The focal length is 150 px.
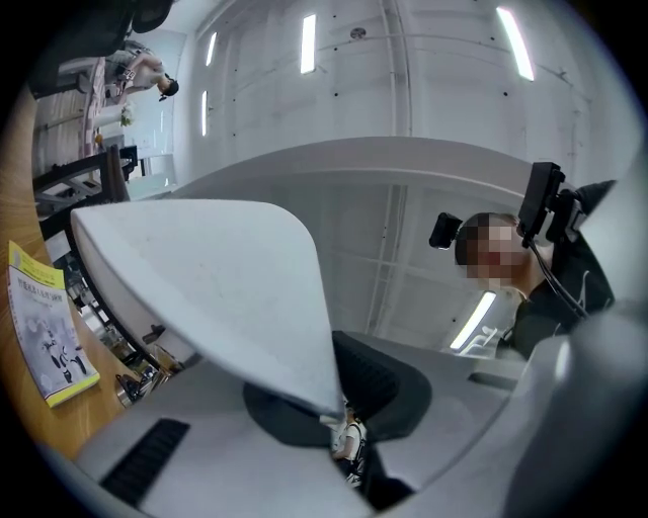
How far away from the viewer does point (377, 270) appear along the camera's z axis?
2.587 metres

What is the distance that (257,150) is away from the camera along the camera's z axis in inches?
118.03

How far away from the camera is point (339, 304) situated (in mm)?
3447

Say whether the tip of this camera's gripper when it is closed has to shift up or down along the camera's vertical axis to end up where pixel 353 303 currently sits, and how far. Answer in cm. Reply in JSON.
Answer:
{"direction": "down", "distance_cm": 93.2}

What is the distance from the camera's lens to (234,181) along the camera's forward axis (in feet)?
5.205

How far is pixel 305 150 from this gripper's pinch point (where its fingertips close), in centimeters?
133.1

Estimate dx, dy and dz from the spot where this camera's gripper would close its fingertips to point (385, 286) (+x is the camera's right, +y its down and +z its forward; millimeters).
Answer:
(1035, 464, 2467)

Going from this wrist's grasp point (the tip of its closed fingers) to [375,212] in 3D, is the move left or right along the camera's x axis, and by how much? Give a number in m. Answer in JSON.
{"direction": "right", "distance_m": 0.742}

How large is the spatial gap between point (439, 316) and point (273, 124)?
4996mm

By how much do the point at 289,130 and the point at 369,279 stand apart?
3333mm

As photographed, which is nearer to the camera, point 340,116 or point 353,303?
point 340,116

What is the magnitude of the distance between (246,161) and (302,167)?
749mm

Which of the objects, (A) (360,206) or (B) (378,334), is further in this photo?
(B) (378,334)

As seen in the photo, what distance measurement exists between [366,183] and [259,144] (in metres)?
2.760

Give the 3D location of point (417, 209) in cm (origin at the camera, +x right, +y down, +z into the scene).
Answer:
(126.2, -66.0, 188.2)

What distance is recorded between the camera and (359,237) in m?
2.542

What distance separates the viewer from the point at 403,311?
263.4 centimetres

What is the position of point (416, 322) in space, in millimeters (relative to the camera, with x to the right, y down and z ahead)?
(1742, 1248, 2573)

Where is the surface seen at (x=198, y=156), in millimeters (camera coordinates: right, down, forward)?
(-3686, -2948, 3185)

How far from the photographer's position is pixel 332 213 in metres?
2.629

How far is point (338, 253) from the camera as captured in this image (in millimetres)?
2896

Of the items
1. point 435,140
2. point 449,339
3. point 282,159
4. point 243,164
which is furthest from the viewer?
point 449,339

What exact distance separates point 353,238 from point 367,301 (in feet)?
4.404

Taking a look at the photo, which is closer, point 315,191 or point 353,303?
point 315,191

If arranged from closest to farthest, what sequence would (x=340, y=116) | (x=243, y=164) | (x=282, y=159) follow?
(x=282, y=159), (x=243, y=164), (x=340, y=116)

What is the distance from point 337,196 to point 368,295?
1.944 metres

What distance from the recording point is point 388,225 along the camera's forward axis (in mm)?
2148
